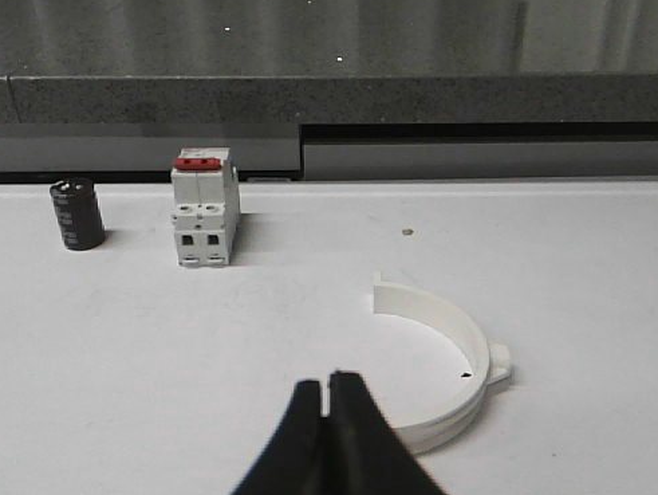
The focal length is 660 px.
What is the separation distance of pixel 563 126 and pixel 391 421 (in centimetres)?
34.4

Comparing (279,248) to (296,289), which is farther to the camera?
(279,248)

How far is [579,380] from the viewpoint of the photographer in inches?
14.35

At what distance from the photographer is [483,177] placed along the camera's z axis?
1.916 ft

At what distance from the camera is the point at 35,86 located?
517mm

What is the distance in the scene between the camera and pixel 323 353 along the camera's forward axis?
0.386 m

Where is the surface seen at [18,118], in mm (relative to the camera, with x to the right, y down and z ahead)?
(-249, -103, 531)

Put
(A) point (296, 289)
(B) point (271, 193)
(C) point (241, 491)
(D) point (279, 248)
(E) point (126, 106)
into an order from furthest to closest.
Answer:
(B) point (271, 193) → (E) point (126, 106) → (D) point (279, 248) → (A) point (296, 289) → (C) point (241, 491)

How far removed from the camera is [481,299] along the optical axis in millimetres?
430

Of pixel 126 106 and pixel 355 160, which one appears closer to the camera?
pixel 126 106

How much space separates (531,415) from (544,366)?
0.040 meters

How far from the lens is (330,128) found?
577 mm

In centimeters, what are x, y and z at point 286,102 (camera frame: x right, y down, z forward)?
(-3.4, -11.5, 52.2)

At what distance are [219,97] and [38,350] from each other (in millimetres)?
237

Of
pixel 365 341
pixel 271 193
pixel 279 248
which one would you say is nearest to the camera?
pixel 365 341

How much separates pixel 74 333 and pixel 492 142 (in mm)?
365

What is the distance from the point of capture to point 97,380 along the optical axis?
36.9cm

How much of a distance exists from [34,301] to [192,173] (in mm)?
133

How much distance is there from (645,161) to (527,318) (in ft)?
0.814

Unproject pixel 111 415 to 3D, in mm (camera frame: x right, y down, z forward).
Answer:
(-114, 88, 347)

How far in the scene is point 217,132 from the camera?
558 mm

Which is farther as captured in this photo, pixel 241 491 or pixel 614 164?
pixel 614 164

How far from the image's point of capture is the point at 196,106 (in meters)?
0.525
